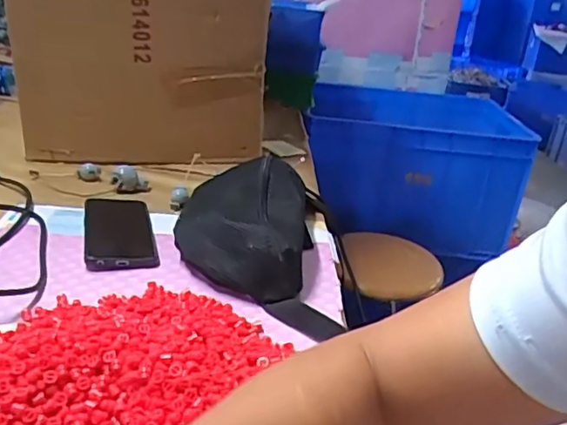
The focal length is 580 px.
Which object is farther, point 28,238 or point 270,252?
point 28,238

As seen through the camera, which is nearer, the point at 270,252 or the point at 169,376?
the point at 169,376

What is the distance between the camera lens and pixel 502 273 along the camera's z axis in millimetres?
282

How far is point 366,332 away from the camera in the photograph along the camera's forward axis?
1.090 feet

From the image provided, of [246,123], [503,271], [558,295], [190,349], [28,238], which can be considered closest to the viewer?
[558,295]

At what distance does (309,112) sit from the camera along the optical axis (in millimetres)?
1459

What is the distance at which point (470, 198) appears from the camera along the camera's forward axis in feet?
5.279

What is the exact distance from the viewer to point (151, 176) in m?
0.922

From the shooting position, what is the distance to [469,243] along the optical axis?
1.627 m

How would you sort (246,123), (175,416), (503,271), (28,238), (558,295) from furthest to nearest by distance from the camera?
(246,123)
(28,238)
(175,416)
(503,271)
(558,295)

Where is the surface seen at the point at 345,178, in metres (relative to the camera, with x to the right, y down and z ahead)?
(0.158, -0.088, 1.484)

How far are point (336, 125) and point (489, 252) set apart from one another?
1.879ft

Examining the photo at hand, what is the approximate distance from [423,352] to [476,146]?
4.668 feet

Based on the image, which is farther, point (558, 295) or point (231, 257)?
point (231, 257)

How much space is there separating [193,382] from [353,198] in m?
1.111

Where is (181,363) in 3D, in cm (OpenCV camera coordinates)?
(-7.7, 11.5, 44.1)

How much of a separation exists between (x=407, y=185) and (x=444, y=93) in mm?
923

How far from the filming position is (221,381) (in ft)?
1.441

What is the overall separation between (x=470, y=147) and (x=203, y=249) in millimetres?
1174

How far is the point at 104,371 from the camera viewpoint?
43.2 centimetres

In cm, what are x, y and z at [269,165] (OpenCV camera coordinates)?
(-1.8, -5.9, 73.4)

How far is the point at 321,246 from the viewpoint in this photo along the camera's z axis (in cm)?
72.5

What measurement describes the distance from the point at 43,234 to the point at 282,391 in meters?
0.546
